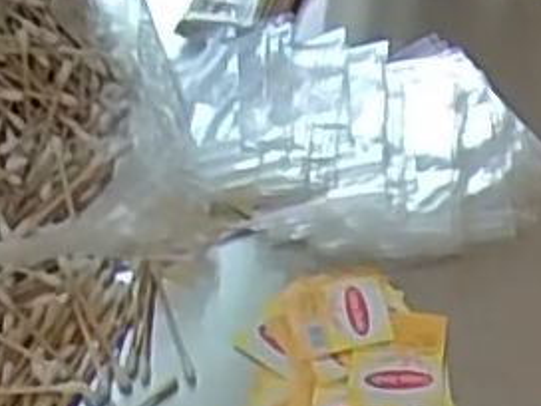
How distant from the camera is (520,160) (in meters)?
0.567

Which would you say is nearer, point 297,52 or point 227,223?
point 227,223

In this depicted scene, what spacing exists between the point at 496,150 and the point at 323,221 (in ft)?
0.304

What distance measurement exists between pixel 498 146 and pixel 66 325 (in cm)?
21.6

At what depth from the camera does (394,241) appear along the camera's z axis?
1.799ft

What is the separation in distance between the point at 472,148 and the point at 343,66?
0.091 metres

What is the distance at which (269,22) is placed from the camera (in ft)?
2.087

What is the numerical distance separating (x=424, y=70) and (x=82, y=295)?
0.665 ft

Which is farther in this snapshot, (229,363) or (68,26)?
(68,26)

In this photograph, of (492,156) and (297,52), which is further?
(297,52)

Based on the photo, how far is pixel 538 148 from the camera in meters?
0.579

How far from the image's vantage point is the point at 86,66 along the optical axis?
0.637 meters

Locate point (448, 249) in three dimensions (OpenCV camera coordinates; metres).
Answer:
(0.083, 0.022, 0.546)

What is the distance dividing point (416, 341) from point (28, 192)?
0.206 meters

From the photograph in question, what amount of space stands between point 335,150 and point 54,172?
13.7 centimetres

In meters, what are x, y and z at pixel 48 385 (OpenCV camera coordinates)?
(-0.090, 0.075, 0.517)

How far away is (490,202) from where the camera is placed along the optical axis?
55.2 cm

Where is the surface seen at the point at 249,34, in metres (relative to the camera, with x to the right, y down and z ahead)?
(-0.011, -0.091, 0.641)

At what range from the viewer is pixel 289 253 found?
566 mm

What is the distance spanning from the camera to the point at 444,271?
54.3cm

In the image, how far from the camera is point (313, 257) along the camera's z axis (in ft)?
1.843
